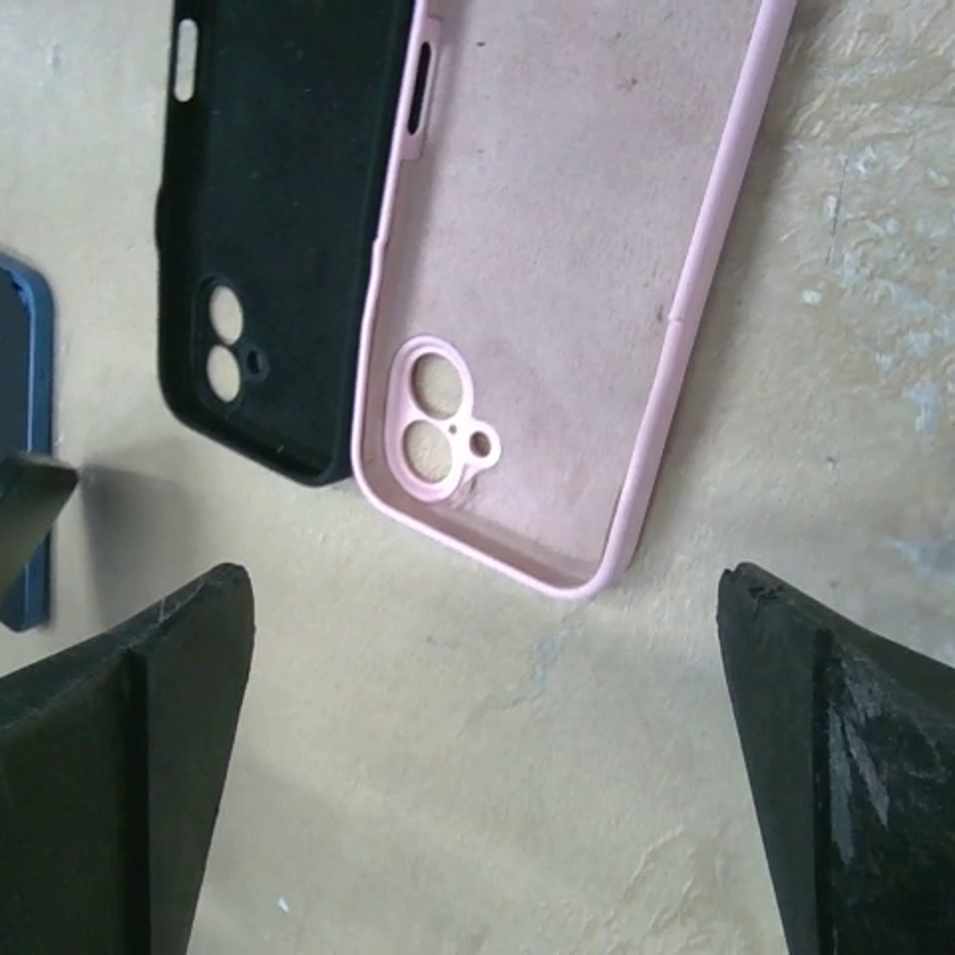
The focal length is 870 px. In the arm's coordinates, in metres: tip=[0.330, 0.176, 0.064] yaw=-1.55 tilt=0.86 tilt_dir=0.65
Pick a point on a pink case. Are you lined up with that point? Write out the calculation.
Pink case: pixel (552, 259)
Where the gripper would land, going straight down: (608, 521)
Offset right in the picture ~ -0.018 m
Offset up in the picture ~ 0.055 m
Picture right, in the arm's axes = (cos(yaw), sin(yaw)) = (cos(-1.55), sin(-1.55)) = (0.021, -1.000)
Picture up, in the arm's axes = (-sin(yaw), cos(yaw)) = (1.000, 0.021)
Move = offset right * picture right + offset up * picture up = -0.018 * (0.021, -1.000) + 0.055 * (1.000, 0.021) = (0.055, 0.019) m
Target = tip + move = (0.330, 0.176) + (0.055, 0.019) = (0.385, 0.195) m
Distance to move = sqrt(0.055**2 + 0.019**2) = 0.058 m
Lined up (within 0.02 m)? 0.058 >= 0.02, so no
